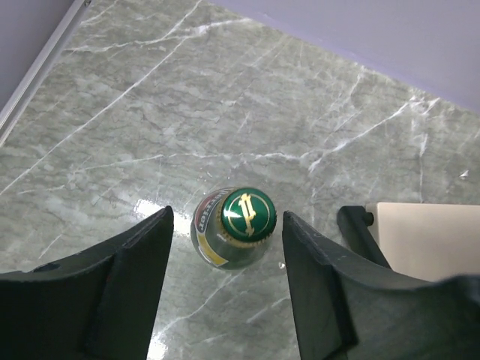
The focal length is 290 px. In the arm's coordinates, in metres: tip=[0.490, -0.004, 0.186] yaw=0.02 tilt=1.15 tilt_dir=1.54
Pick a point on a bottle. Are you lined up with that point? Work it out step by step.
Bottle: pixel (234, 221)
Where the gripper would land if lowered vertically: (227, 216)
Error right in the picture ≈ 0.002 m
Error up in the picture ≈ -0.005 m
Picture right, in the arm's axes = (cos(yaw), sin(yaw)) = (cos(0.02), sin(0.02)) = (1.000, 0.020)
Picture up, in the arm's axes = (-sin(yaw), cos(yaw)) = (-0.020, 1.000)
Move = error right · picture right + error up · picture up = 0.002 · (1.000, 0.020) + (-0.005) · (-0.020, 1.000) = (0.002, -0.005) m
Goal = tip + move = (0.490, -0.004) + (0.002, -0.005) = (0.492, -0.009) m
Length of the move = √(0.002² + (-0.005)²) = 0.005 m
Lined up (within 0.02 m)? 0.005 < 0.02, so yes
